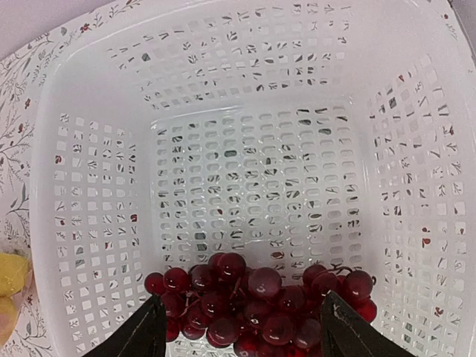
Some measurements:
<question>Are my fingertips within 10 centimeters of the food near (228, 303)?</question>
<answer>Yes</answer>
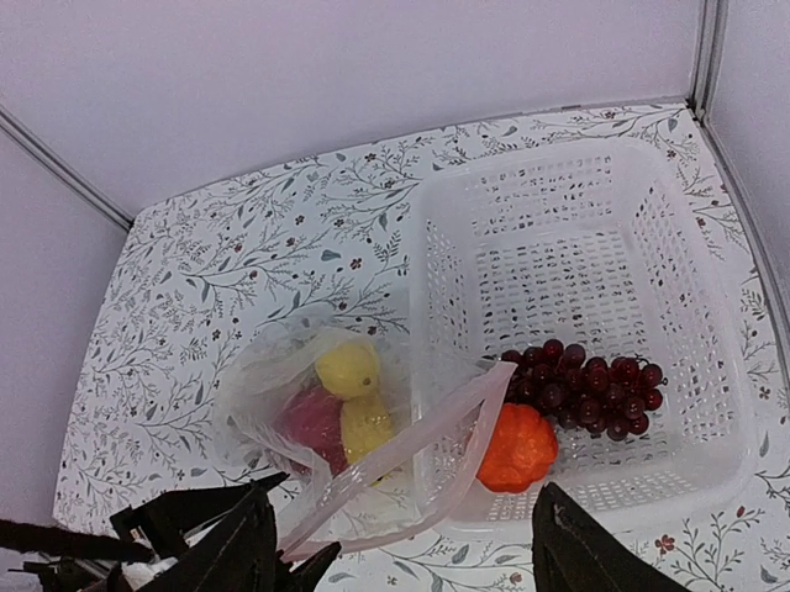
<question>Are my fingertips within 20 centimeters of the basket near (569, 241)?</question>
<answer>No</answer>
